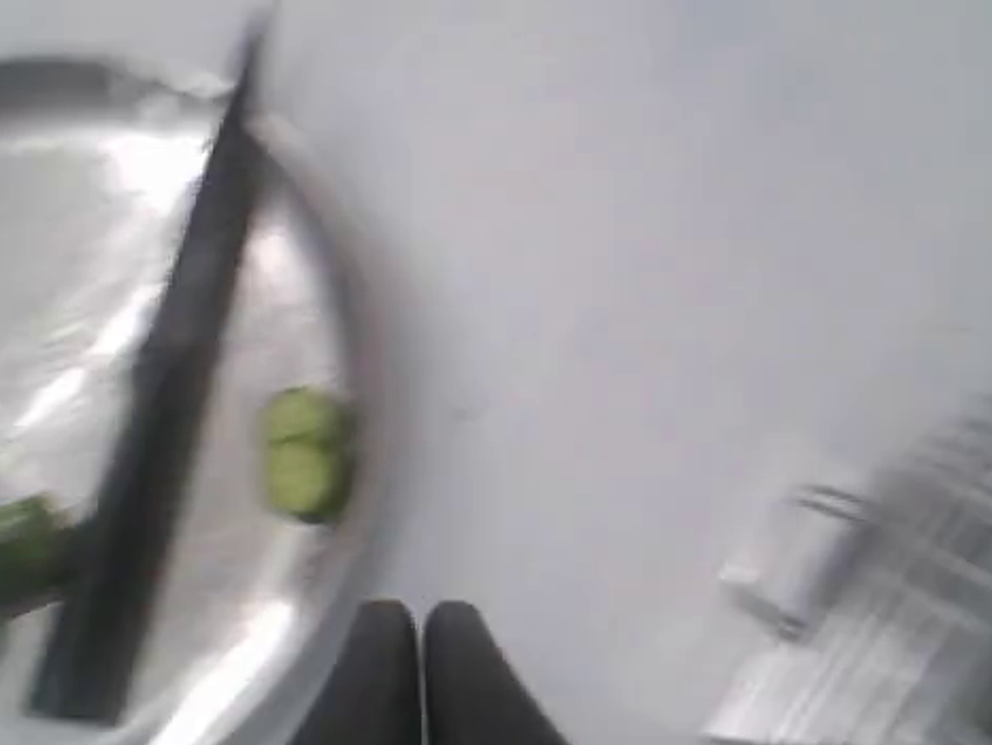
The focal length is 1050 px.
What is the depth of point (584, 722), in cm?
32.7
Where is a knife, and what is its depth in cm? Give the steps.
Pixel: (94, 643)
Endpoints: (71, 720), (253, 141)
Span in pixels = √((253 - 71)² + (720 - 141)²) = 607 px
Real span ≈ 20.9 cm
Distance = focal length · real span / span in pixels = 1050 · 20.9 / 607 = 36.2 cm
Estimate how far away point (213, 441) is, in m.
0.35
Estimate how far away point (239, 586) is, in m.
0.34
